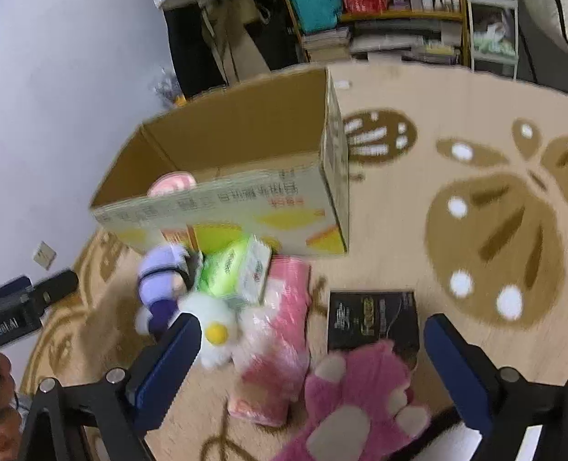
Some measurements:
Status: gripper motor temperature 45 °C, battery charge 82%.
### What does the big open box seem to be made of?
Cardboard

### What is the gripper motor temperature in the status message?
45 °C

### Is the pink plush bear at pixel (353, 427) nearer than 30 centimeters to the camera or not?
Yes

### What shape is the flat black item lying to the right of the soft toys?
It is roughly square.

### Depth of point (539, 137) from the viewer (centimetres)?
23.2 centimeters

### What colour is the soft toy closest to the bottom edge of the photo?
Pink

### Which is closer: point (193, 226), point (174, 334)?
Point (174, 334)

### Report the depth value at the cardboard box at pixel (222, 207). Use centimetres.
19.9 centimeters

